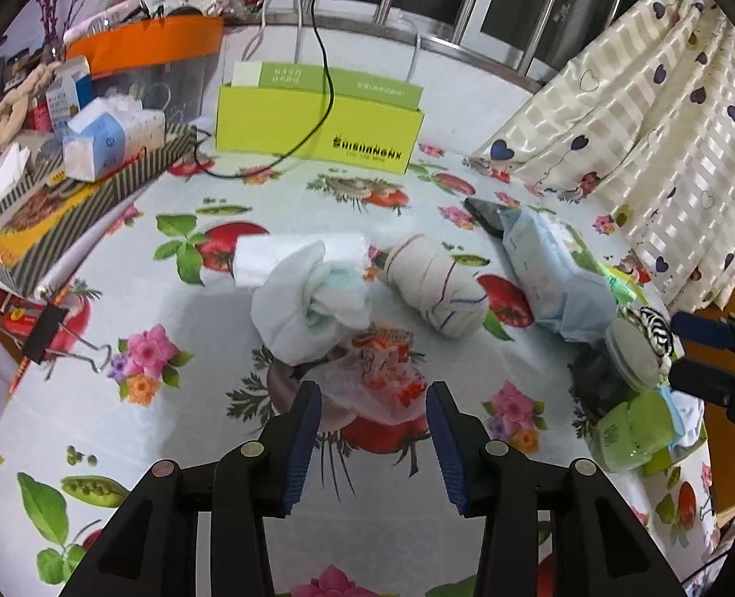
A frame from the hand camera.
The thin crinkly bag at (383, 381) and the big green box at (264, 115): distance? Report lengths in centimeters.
approx. 35.1 cm

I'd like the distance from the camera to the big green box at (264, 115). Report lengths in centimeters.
approx. 32.9 cm

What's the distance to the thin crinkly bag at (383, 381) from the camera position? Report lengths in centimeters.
approx. 18.0 cm

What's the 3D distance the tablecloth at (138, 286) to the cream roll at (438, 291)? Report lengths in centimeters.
approx. 21.7 cm

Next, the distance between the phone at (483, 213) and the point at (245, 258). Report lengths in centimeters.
approx. 29.6 cm

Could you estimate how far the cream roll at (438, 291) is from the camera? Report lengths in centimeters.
approx. 19.7 cm

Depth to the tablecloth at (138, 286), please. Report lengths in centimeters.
approx. 18.3 cm

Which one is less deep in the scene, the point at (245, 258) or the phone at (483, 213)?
the point at (245, 258)

